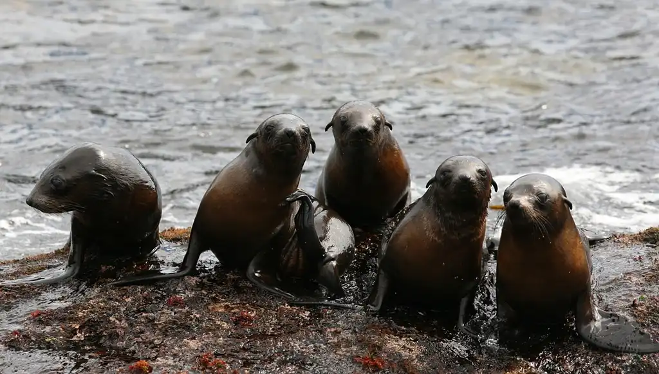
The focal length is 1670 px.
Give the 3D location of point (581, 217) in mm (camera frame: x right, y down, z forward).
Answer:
(2981, 365, 19734)

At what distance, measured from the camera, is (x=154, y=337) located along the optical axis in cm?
1041

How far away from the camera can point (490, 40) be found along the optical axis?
40000 millimetres

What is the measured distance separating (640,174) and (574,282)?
13054mm

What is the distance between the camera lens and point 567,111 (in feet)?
103

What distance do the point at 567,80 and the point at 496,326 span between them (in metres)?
24.4

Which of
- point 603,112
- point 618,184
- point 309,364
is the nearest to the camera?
point 309,364

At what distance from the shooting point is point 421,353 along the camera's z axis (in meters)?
10.3

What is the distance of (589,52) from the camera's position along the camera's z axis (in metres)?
38.4

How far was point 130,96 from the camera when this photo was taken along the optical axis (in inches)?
1238

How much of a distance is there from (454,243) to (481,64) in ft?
85.2

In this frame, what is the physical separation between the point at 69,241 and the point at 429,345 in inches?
187

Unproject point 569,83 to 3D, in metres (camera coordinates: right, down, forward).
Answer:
(4.96, -2.14, 34.53)

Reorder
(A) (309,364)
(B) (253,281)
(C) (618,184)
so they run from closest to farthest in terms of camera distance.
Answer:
1. (A) (309,364)
2. (B) (253,281)
3. (C) (618,184)

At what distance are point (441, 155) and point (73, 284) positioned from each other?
48.6ft

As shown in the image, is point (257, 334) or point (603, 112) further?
point (603, 112)

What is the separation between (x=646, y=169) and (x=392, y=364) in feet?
47.8

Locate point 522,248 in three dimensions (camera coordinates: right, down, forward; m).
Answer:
(1.25, 0.40, 10.77)

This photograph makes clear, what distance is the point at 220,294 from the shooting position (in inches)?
461

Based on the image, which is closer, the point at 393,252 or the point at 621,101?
the point at 393,252

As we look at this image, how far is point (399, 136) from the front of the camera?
1108 inches

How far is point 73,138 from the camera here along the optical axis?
2661cm

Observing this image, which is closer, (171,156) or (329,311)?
(329,311)
